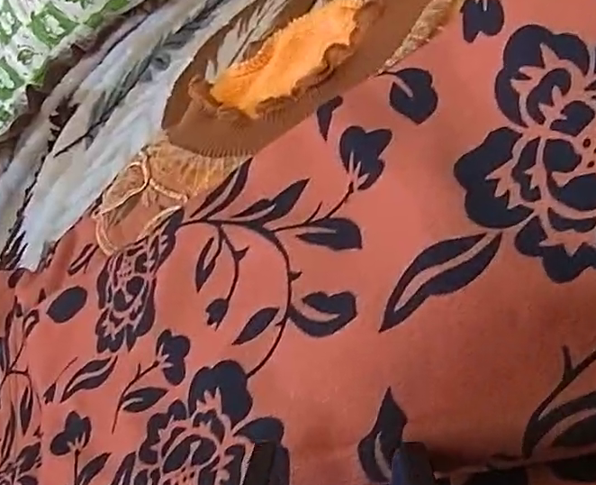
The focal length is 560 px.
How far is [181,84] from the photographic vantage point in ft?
1.208

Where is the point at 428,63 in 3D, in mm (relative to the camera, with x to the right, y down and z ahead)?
(42, -60, 174)

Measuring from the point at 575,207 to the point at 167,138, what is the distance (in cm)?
23.1

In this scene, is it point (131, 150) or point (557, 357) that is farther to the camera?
point (131, 150)

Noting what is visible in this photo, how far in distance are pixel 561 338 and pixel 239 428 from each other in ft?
0.323

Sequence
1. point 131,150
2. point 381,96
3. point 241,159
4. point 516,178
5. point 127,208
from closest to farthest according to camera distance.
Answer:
point 516,178
point 381,96
point 241,159
point 127,208
point 131,150

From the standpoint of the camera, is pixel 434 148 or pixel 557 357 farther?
pixel 434 148

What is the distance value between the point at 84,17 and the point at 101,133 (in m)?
0.114

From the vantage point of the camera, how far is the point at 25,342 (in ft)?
0.961

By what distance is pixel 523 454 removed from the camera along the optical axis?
0.108 meters

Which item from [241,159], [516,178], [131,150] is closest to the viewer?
[516,178]

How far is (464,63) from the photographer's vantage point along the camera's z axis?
0.163 m

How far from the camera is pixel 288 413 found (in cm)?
15.2

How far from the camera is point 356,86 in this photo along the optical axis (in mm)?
195

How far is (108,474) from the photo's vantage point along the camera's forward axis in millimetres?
194

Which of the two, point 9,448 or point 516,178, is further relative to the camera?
point 9,448

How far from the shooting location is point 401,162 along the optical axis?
16.2cm

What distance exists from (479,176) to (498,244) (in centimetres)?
2.2

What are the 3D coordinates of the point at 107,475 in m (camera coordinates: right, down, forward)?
(-0.076, 0.089, 0.194)

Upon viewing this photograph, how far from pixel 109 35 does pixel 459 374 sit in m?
0.443

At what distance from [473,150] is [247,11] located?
0.880ft

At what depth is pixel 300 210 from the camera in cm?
18.4

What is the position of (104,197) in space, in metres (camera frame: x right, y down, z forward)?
(-0.115, -0.028, 0.318)
